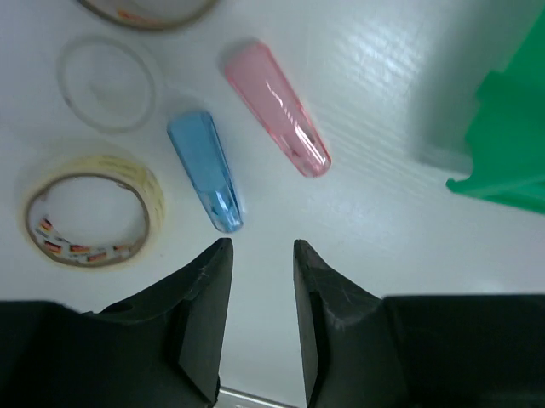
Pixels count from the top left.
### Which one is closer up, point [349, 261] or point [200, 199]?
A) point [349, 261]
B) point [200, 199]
B)

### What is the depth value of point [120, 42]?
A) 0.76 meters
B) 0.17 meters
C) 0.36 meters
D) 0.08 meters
B)

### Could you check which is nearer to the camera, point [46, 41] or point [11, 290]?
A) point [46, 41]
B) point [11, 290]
A)

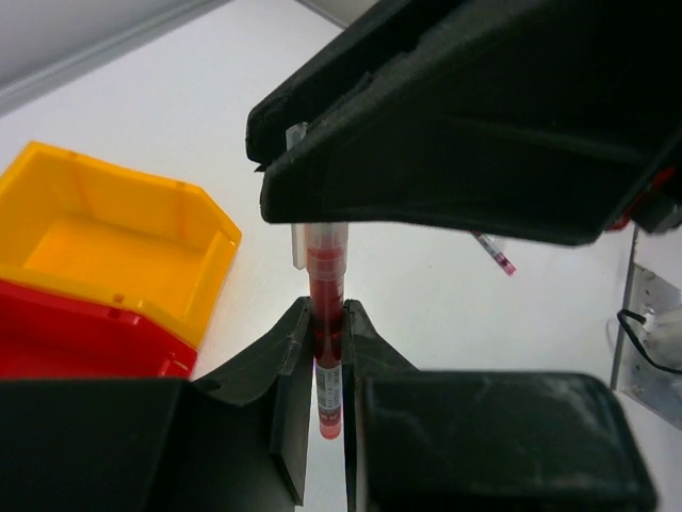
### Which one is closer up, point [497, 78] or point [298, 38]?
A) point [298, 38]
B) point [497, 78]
B)

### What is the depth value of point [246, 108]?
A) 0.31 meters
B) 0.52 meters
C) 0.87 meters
B)

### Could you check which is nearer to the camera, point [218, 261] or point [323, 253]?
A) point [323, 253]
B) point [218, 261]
A)

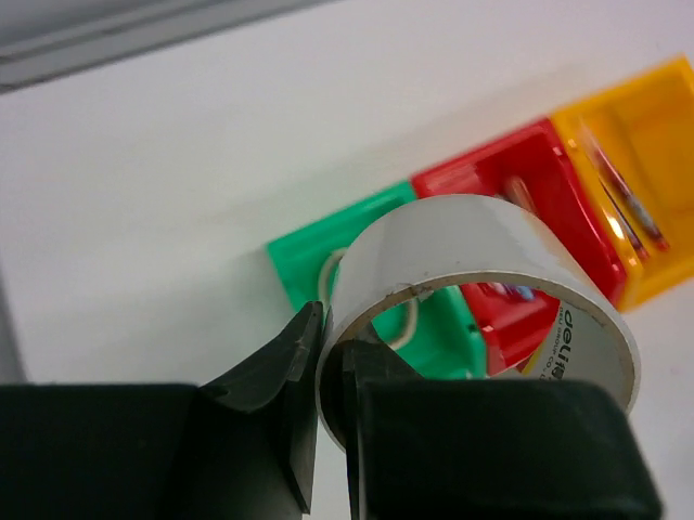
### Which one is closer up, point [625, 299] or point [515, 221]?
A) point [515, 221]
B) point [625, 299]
A)

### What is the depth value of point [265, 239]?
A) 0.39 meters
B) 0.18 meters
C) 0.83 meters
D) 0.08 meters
A)

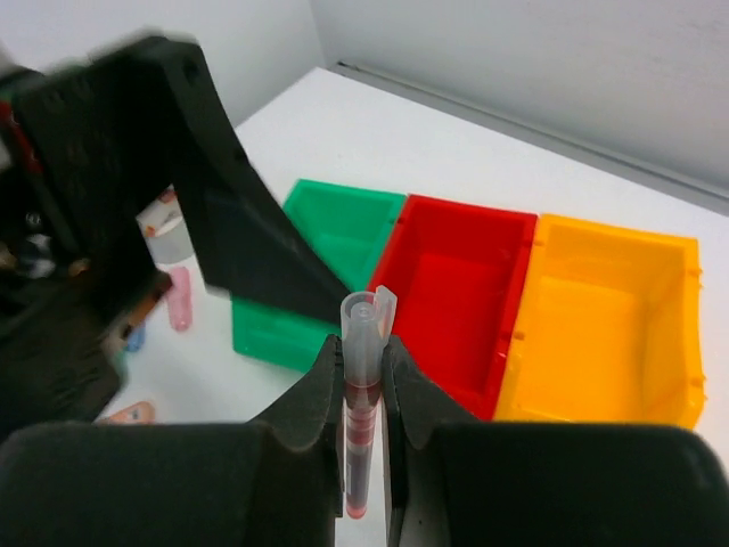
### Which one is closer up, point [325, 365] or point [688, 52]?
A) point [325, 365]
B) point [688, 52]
A)

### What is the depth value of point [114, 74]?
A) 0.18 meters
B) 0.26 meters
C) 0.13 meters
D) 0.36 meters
C)

